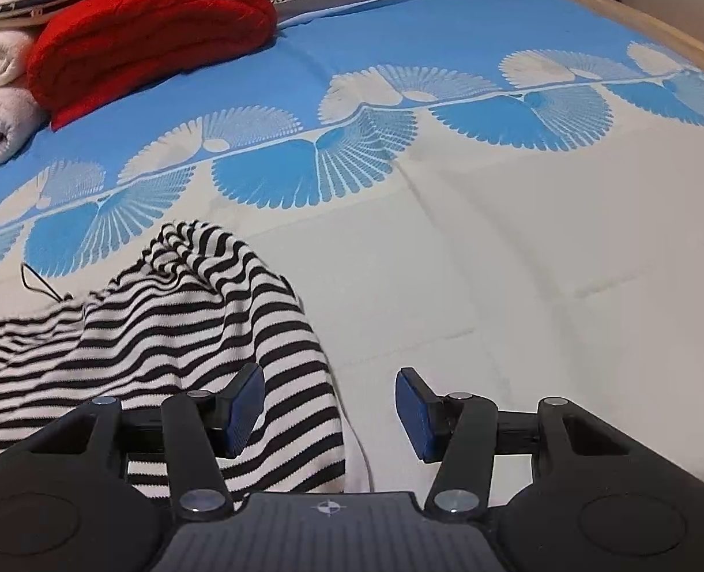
Query: At what distance from the camera does the thick red folded blanket @ (x=150, y=38) appear?
[a] 16 inches
[b] 9 inches
[c] 5 inches
[d] 28 inches
Result: d
Query: At what distance from the camera does the surface at (x=369, y=329) appear?
[a] 2 inches
[b] 6 inches
[c] 12 inches
[d] 3 inches
Result: c
Query: At what distance from the camera does the bed cover @ (x=537, y=245) appear?
[a] 6 inches
[b] 13 inches
[c] 9 inches
[d] 4 inches
Result: b
Query: At what distance from the camera does the surface at (x=109, y=40) appear?
[a] 3 inches
[b] 27 inches
[c] 6 inches
[d] 12 inches
Result: b
Query: At what distance from the camera does the surface at (x=322, y=119) appear?
[a] 11 inches
[b] 22 inches
Result: b
Query: At what distance from the camera does the surface at (x=409, y=21) appear?
[a] 17 inches
[b] 109 inches
[c] 59 inches
[d] 32 inches
Result: d
